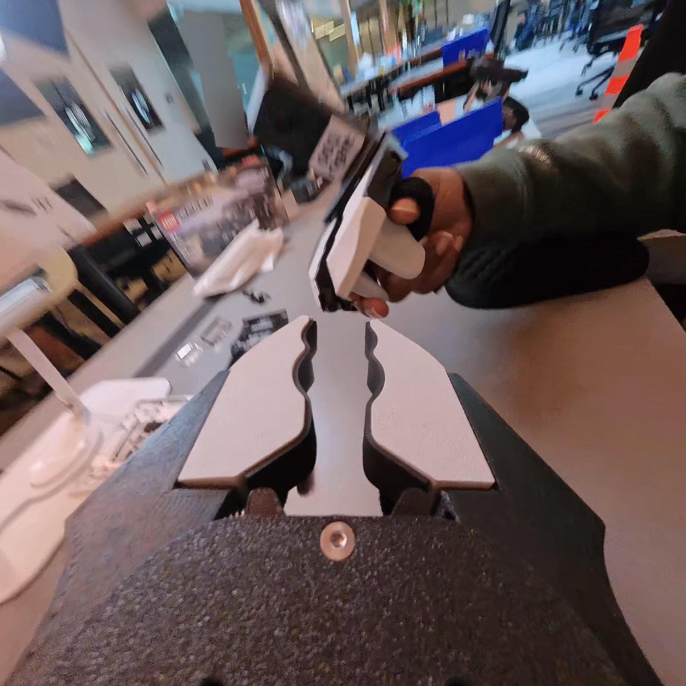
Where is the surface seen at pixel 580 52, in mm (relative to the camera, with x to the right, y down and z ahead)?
(3333, -4074, 4034)

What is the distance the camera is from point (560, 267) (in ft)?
0.939

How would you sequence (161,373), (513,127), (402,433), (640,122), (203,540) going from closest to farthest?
(203,540) → (402,433) → (640,122) → (161,373) → (513,127)

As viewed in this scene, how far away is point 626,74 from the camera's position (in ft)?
4.602

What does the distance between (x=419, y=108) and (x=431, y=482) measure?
125.88 inches

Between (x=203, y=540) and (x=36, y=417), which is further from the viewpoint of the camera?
(x=36, y=417)

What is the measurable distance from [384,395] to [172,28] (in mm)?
7110

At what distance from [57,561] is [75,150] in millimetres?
5526

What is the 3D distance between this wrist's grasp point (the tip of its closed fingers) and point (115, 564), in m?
0.112

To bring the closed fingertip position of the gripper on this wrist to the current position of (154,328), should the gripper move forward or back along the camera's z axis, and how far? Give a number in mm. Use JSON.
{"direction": "forward", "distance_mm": 376}

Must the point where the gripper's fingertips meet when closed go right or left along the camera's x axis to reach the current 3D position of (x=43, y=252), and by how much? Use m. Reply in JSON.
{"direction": "left", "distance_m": 0.273}

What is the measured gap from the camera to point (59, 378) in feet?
1.136

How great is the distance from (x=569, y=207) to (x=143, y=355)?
57.3cm

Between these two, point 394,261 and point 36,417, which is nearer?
point 394,261

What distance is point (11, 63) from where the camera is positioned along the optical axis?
10.629 feet

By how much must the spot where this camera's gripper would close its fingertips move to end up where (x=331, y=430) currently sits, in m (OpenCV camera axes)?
(-0.009, 0.087, 0.112)

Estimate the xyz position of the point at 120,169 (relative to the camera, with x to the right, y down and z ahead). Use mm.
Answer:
(-3288, -2555, 4248)

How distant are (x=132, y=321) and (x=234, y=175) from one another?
36.7cm

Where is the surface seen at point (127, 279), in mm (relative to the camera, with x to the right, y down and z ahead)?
(-1517, -449, 2025)

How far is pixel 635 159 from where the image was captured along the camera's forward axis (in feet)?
0.795

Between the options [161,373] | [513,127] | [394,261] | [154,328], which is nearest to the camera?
[394,261]

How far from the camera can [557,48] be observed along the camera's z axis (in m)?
4.394

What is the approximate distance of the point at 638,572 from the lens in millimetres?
143

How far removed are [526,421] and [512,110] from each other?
848 millimetres

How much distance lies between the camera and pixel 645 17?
2.583 meters

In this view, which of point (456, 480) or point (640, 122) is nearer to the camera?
point (456, 480)

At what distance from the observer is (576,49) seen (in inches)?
160.68
